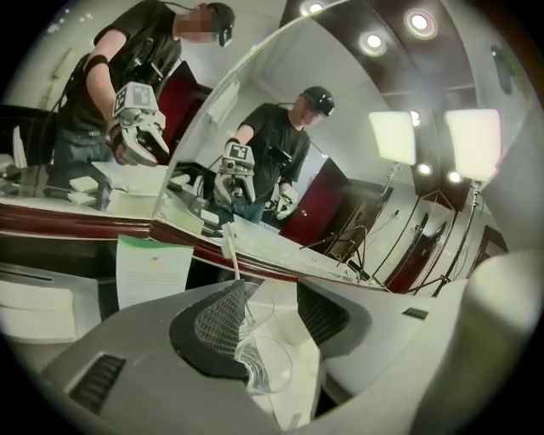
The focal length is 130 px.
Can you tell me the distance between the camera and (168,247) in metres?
0.133

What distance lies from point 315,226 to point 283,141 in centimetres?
155.0

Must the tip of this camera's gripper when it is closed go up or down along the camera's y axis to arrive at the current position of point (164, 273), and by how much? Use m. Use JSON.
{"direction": "down", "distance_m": 0.022}

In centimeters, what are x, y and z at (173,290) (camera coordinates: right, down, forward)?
(-13.2, 10.6, 14.0)

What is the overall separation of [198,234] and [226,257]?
6.1cm

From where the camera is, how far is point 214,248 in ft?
0.673

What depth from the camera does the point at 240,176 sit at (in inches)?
13.87

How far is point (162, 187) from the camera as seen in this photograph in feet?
0.492

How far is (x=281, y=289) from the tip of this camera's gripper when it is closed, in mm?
224

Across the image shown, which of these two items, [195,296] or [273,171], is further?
[273,171]

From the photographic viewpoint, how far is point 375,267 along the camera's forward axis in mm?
1128

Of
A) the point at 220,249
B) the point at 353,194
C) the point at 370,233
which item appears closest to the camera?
the point at 220,249

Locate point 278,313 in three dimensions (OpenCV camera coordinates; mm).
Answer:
(27, 264, 292)

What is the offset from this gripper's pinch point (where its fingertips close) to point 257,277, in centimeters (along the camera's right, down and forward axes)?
(-2.9, 7.4, 13.7)

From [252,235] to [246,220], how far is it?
0.185 m

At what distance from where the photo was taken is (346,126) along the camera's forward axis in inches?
46.08

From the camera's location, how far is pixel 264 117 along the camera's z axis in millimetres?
648

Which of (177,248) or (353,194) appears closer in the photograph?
(177,248)

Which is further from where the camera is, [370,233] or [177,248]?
[370,233]

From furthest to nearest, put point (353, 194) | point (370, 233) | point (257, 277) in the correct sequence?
point (353, 194) > point (370, 233) > point (257, 277)

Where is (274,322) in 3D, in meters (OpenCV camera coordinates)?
(0.016, 0.266, 0.263)

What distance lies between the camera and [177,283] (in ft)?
0.470

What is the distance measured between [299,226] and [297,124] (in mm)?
1417

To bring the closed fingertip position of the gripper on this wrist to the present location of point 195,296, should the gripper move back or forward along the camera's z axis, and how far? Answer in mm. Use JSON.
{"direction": "back", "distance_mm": 46}

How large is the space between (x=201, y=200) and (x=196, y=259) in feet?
1.960

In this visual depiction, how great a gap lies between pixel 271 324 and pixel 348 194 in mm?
2262

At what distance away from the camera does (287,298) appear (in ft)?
1.031
